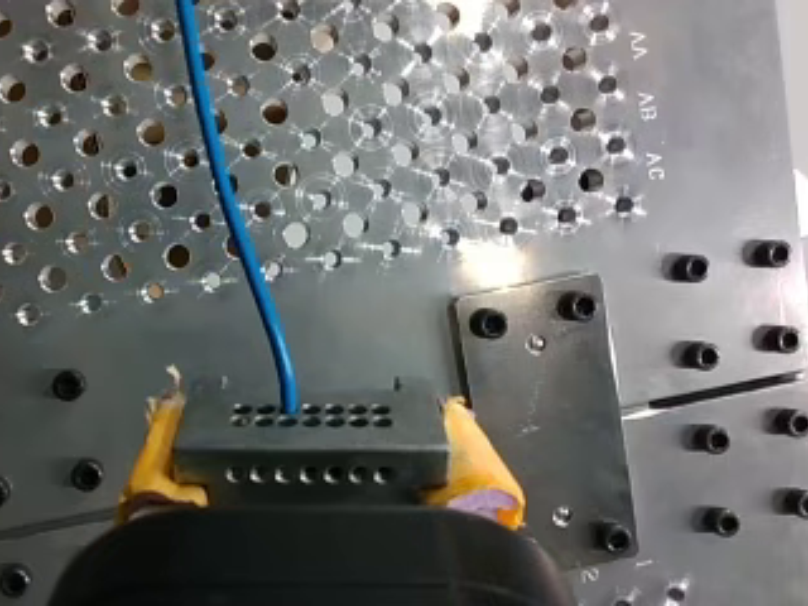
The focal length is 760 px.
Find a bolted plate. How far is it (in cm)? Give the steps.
Position in the image: (551, 417)
Endpoints: (525, 287), (568, 566)
Size in pixels = √((568 − 525)² + (566 − 287)²) = 282 px
Physical size ≈ 9.8 cm
Depth = focal length × physical size / size in pixels = 760 × 9.8 / 282 = 26.4 cm
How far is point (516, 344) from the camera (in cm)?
25.5
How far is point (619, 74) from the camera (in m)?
0.254
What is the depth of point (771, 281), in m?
0.265
